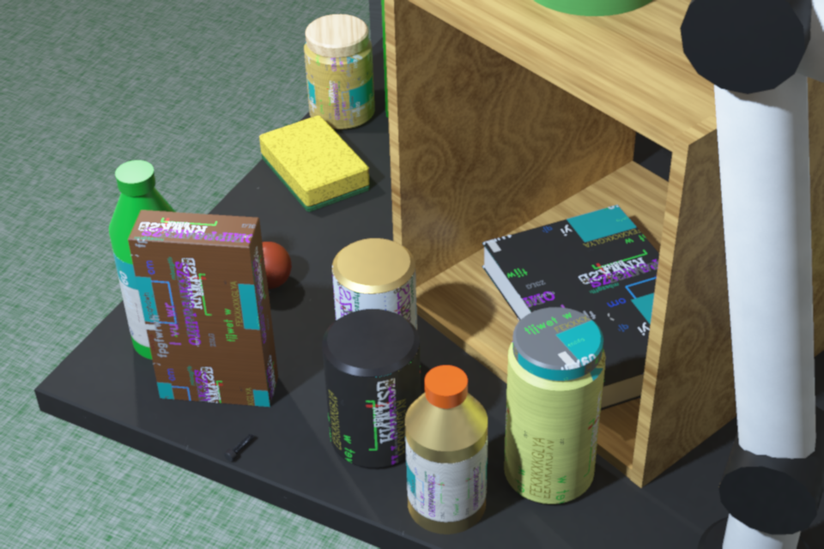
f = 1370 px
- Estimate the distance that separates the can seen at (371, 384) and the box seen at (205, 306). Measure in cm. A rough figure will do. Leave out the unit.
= 15
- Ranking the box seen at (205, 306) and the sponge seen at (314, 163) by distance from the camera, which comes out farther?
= sponge
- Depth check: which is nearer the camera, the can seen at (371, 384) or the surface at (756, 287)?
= surface at (756, 287)
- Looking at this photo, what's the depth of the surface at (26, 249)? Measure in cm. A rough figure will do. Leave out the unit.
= 258
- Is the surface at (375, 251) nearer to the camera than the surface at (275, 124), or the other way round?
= surface at (375, 251)
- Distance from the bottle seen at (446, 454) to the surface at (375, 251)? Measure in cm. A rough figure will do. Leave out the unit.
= 20
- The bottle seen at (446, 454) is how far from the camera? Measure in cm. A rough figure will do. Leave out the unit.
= 97
